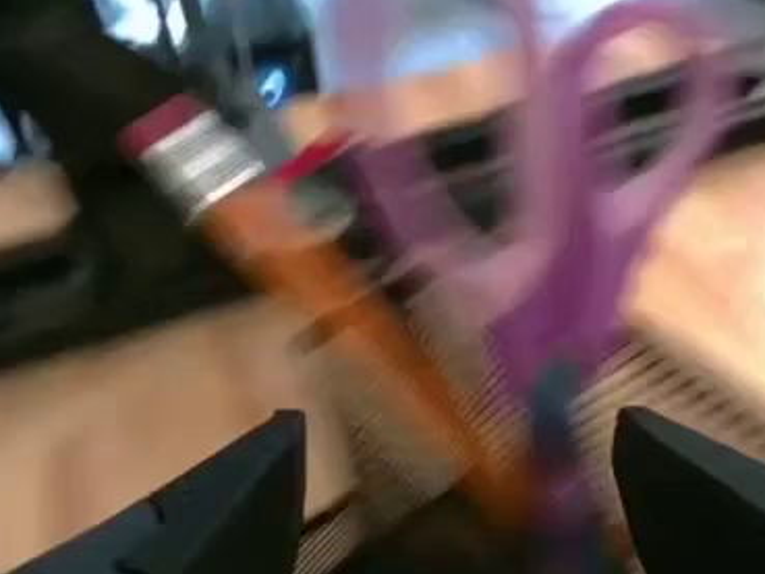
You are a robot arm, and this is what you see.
TCP aim correction toward the red eraser at pixel 166,125 = 9.6 centimetres to the left / 4.0 centimetres up
distance from fingertips to the purple-handled scissors at pixel 550,231 = 3.8 centimetres
measured depth of the red eraser at pixel 166,125 = 23.5 centimetres
